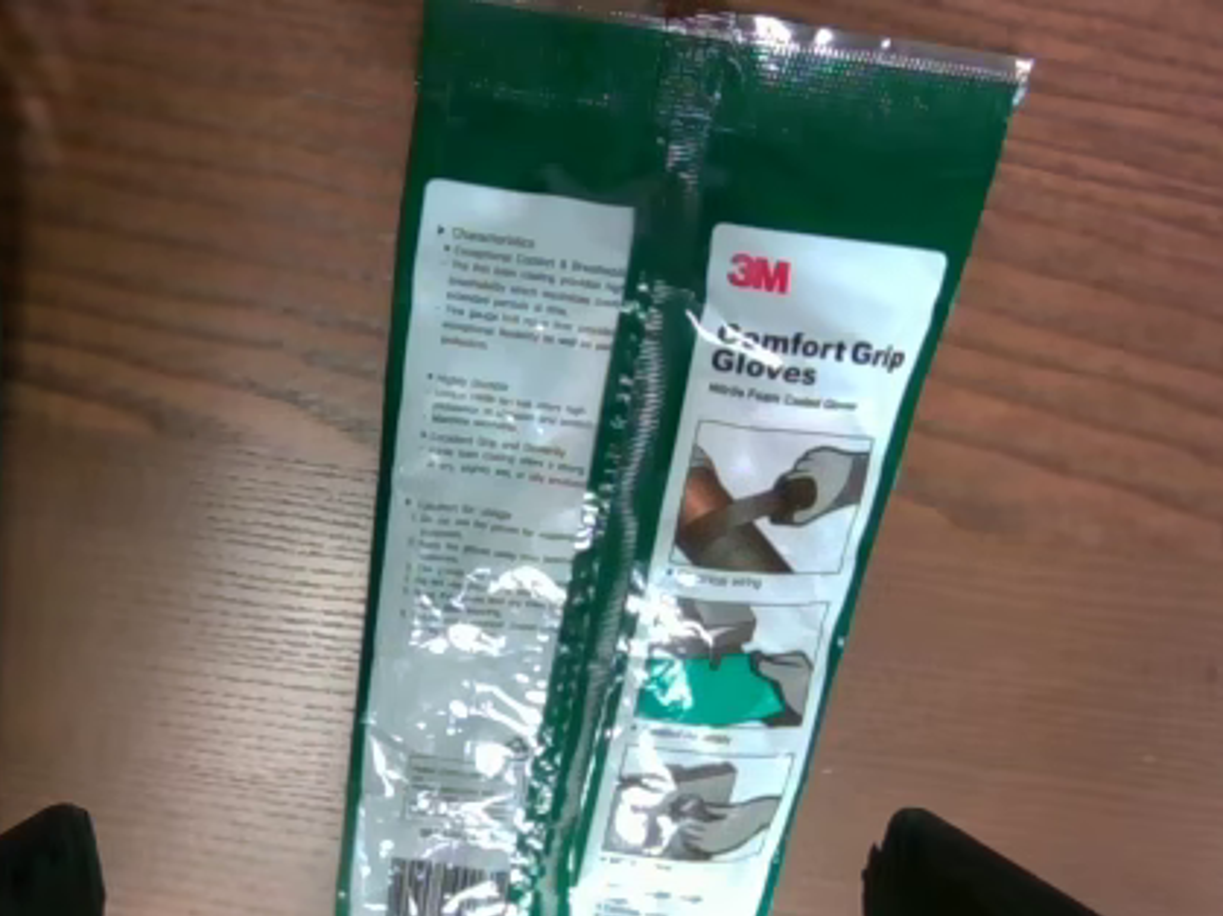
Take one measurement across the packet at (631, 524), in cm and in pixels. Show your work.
Actual size ≈ 13.3 cm
Edge pixels: (382, 494), (868, 554)
Size in the image = √((868 − 382)² + (554 − 494)²) = 490 px
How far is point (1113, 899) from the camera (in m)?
0.31
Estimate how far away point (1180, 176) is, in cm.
23.2
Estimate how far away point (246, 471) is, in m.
0.26
